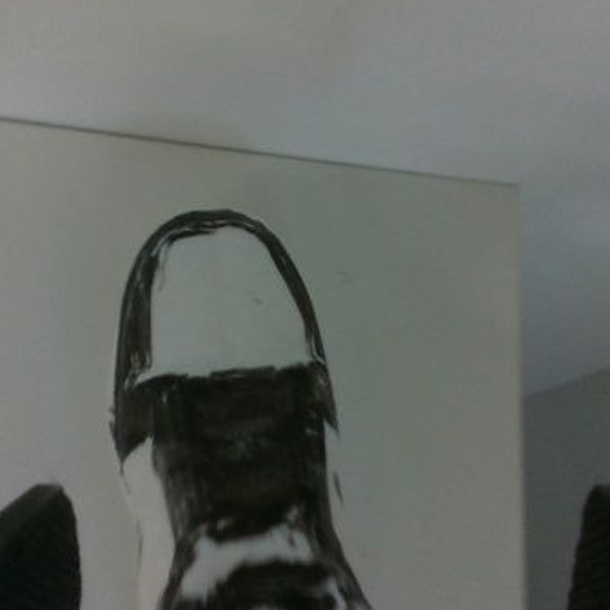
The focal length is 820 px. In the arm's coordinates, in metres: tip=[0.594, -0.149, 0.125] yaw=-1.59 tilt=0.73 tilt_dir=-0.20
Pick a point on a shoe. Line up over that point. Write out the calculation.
Shoe: pixel (229, 432)
Where the gripper would land: (288, 567)
Gap right in the picture ≈ -0.012 m
Gap up in the picture ≈ 0.027 m
Picture right, in the arm's axes = (cos(yaw), sin(yaw)) = (cos(-1.59), sin(-1.59)) = (-0.019, -1.000)
Picture up, in the arm's axes = (-sin(yaw), cos(yaw)) = (1.000, -0.019)
Move = gap right · picture right + gap up · picture up = -0.012 · (-0.019, -1.000) + 0.027 · (1.000, -0.019) = (0.027, 0.011) m
New position = tip + move = (0.594, -0.149) + (0.027, 0.011) = (0.621, -0.138) m
Length of the move = √(0.027² + 0.011²) = 0.029 m
Lined up before the move (within 0.02 m)? 0.029 ≥ 0.02, so no
